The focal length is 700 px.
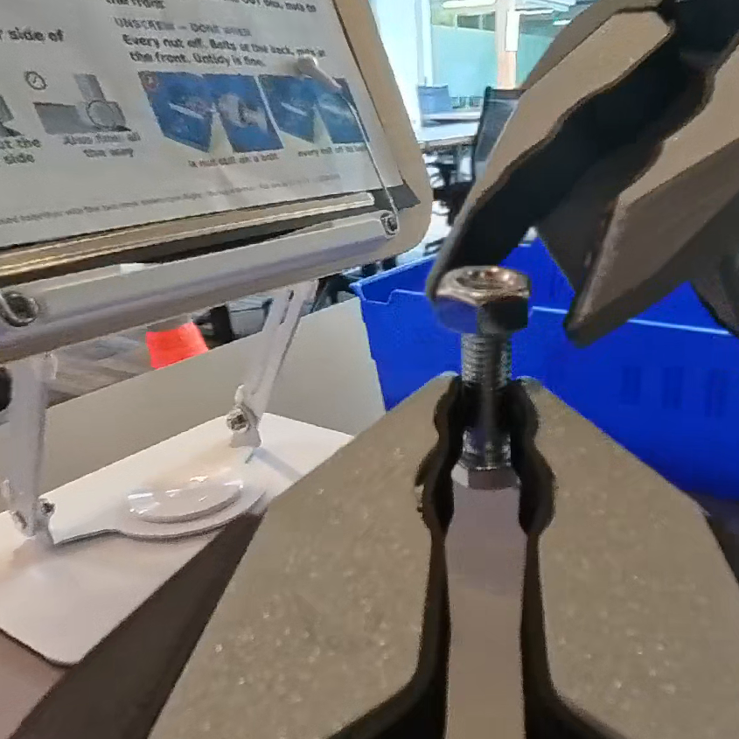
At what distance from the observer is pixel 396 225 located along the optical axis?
1.279ft

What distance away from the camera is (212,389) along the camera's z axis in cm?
61.0

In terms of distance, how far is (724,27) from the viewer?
17.9 centimetres

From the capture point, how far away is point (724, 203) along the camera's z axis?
0.12 metres

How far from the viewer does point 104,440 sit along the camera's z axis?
53.2cm

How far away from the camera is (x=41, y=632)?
1.080 ft

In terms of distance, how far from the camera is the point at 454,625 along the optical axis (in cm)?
30.0

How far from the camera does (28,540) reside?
0.40 metres

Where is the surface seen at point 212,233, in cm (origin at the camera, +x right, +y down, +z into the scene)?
(-6.3, -5.6, 32.9)

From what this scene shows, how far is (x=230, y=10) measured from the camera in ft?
1.22
